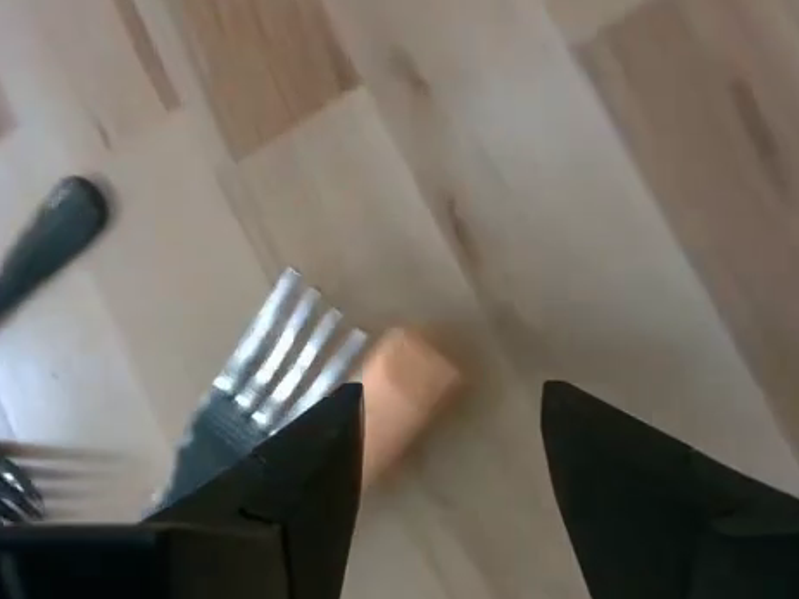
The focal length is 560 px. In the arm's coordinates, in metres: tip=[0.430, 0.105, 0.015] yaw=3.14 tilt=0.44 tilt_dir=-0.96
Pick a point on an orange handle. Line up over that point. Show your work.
Orange handle: at (408, 380)
Spot straight below the gripper: (475, 394)
Gap right in the picture: about -0.012 m
Gap up in the picture: about 0.004 m
Picture right, in the arm's axes = (cos(yaw), sin(yaw)) = (cos(3.14), sin(3.14)) = (-1.000, 0.002)
Picture up, in the arm's axes = (-sin(yaw), cos(yaw)) = (-0.002, -1.000)
Move = gap right * picture right + gap up * picture up = -0.012 * (-1.000, 0.002) + 0.004 * (-0.002, -1.000) = (0.012, -0.004) m
Goal = tip + move = (0.430, 0.105) + (0.012, -0.004) = (0.442, 0.101) m
Distance to move = sqrt(0.012^2 + (-0.004)^2) = 0.013 m
Lined up already (within 0.02 m)? 0.013 < 0.02, so yes
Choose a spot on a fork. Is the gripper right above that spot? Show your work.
Fork: at (266, 370)
Spot straight below the gripper: (475, 394)
Gap right in the picture: about -0.052 m
Gap up in the picture: about 0.005 m
Picture right, in the arm's axes = (cos(yaw), sin(yaw)) = (cos(3.14), sin(3.14)) = (-1.000, 0.002)
Picture up, in the arm's axes = (-sin(yaw), cos(yaw)) = (-0.002, -1.000)
Move = gap right * picture right + gap up * picture up = -0.052 * (-1.000, 0.002) + 0.005 * (-0.002, -1.000) = (0.052, -0.005) m
Goal = tip + move = (0.430, 0.105) + (0.052, -0.005) = (0.482, 0.100) m
Distance to move = sqrt(0.052^2 + (-0.005)^2) = 0.052 m
Lined up (within 0.02 m)? 0.052 >= 0.02, so no
